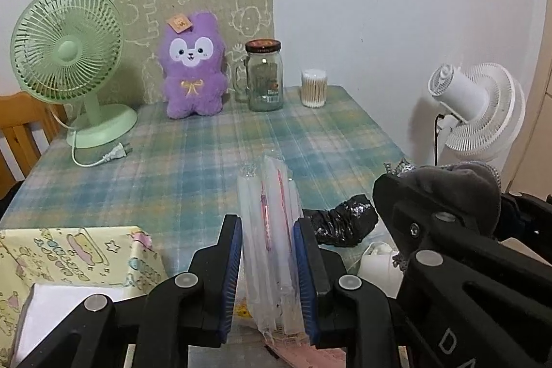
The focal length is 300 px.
Check which of the white fan at (479,108) and the plaid-covered table at (188,157) is farther from the camera.
=> The white fan.
The crumpled black bag at (341,220) and the purple plush at (193,73): which is further from the camera?
=> The purple plush.
What distance is the cotton-swab tub at (314,89) from the camera at? I need it in cm.
=> 60.8 cm.
For the yellow patterned box at (57,269) and the green fan at (67,51), which is farther from the camera?
=> The green fan.
